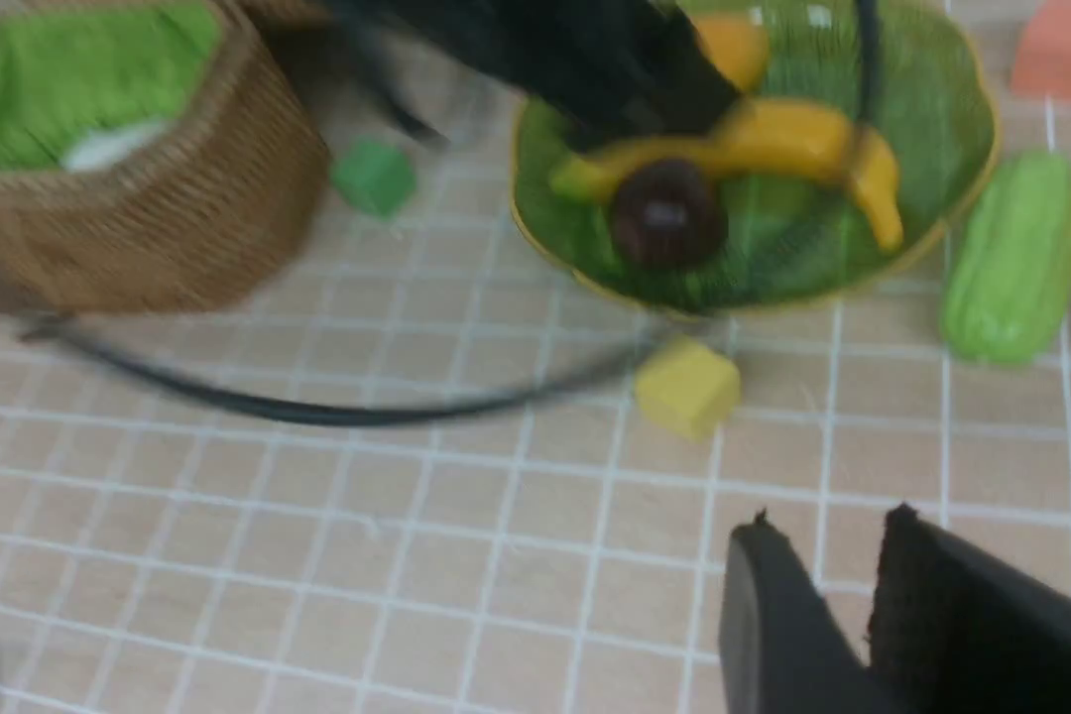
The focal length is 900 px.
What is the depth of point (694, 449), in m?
0.433
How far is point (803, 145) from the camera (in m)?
0.465
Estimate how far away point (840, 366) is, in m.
0.434
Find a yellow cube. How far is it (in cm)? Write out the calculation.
Pixel: (686, 390)
Endpoints: (644, 364), (729, 412)
Span in pixels = √((729 − 644)² + (412 − 364)²) = 98 px
Actual span ≈ 4.6 cm
Depth = focal length × actual span / span in pixels = 900 × 4.6 / 98 = 42.2 cm
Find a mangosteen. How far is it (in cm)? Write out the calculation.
Pixel: (669, 219)
Endpoints: (614, 244), (714, 194)
Span in pixels = √((714 − 614)² + (244 − 194)²) = 112 px
Actual span ≈ 5.4 cm
Depth = focal length × actual span / span in pixels = 900 × 5.4 / 112 = 43.4 cm
